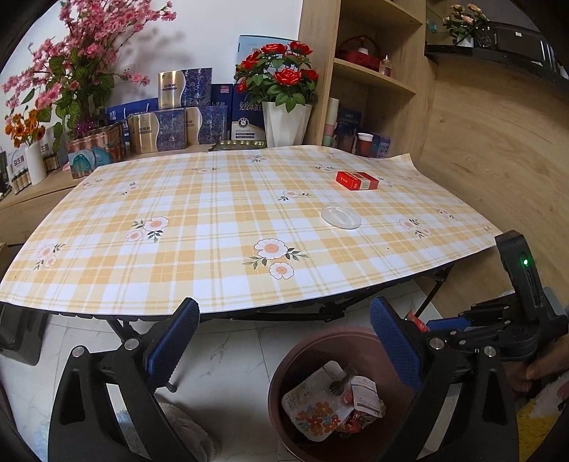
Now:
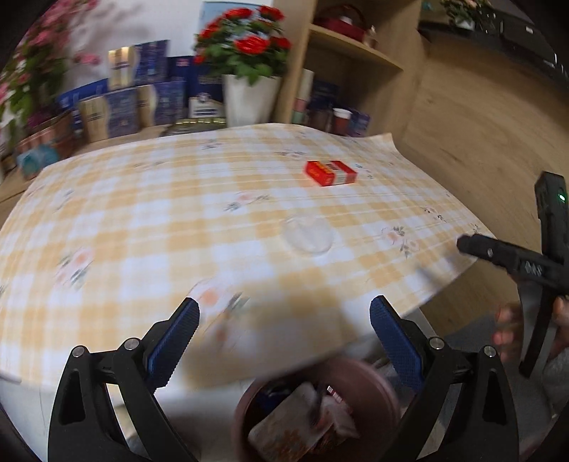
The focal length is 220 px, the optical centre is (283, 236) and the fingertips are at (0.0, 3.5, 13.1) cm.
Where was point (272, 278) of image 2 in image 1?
[318, 239]
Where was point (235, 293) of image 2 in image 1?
[292, 246]
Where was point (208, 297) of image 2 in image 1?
[270, 248]
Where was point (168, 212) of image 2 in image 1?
[231, 199]
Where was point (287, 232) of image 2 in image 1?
[327, 214]
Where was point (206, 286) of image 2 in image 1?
[268, 242]
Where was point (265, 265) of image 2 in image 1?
[312, 232]
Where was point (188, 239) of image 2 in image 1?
[251, 214]
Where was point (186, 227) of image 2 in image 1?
[248, 208]
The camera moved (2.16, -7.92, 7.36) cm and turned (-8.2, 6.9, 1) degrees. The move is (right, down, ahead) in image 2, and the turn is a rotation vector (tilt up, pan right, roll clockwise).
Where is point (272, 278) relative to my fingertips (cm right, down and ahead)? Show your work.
In image 1: (318, 239)
Lens distortion: small
Corrected for the turn = (318, 239) rotated by (8.2, -6.9, -1) degrees = (291, 207)
Parallax in y = 207 - 278 = -71 px
Pixels from centre = 207 - 236 = -29 px
Depth = (focal length * move down - pixels from centre * move ahead) / parallax = (220 * (-7.92) - (-29) * 7.36) / (-71) = (-1742.4 - (-213.44)) / (-71) = -1528.96 / (-71) = 21.5 cm
Right of the camera = (x - centre x) * depth / focal length = (272 - 283) * 21.5 / 220 = -1.1 cm
Down from the camera = (y - centre y) * depth / focal length = (278 - 236) * 21.5 / 220 = 4.1 cm
From the fingertips = (right, down, depth) - fingertips = (-1.1, 4.1, 21.5) - (0.0, 3.5, 13.1) = (-1.1, 0.6, 8.4) cm
Would the fingertips close on that exact spot? no
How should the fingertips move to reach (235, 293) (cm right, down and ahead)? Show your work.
In image 1: (292, 246)
Lens distortion: small
Corrected for the turn = (292, 246) rotated by (8.2, -6.9, -1) degrees = (265, 214)
Parallax in y = 214 - 293 = -79 px
Pixels from centre = 214 - 236 = -22 px
Depth = (focal length * move down - pixels from centre * move ahead) / parallax = (220 * (-7.92) - (-22) * 7.36) / (-79) = (-1742.4 - (-161.92)) / (-79) = -1580.48 / (-79) = 20.0 cm
Right of the camera: about -4.5 cm
Down from the camera: about 5.5 cm
From the fingertips = (right, down, depth) - fingertips = (-4.5, 5.5, 20.0) - (0.0, 3.5, 13.1) = (-4.5, 2.0, 6.9) cm
Would the fingertips close on that exact spot? no
